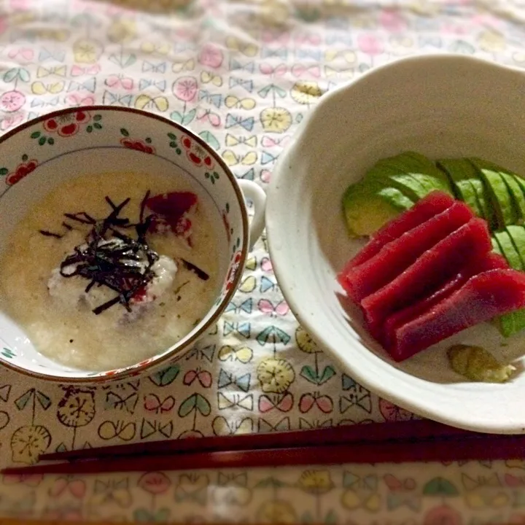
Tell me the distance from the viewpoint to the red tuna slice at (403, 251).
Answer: I'd estimate 39.2 centimetres.
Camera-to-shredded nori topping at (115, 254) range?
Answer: Its depth is about 38.9 centimetres.
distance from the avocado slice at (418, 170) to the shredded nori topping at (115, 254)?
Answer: Roughly 14.6 centimetres.
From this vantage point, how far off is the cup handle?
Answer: The camera is 38.6 centimetres from the cup handle.
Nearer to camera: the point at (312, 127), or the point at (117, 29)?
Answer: Going with the point at (312, 127).
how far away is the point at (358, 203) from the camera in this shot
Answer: Somewhere near 42.1 centimetres.
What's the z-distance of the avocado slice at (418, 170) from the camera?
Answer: The avocado slice at (418, 170) sits about 42.3 centimetres away.
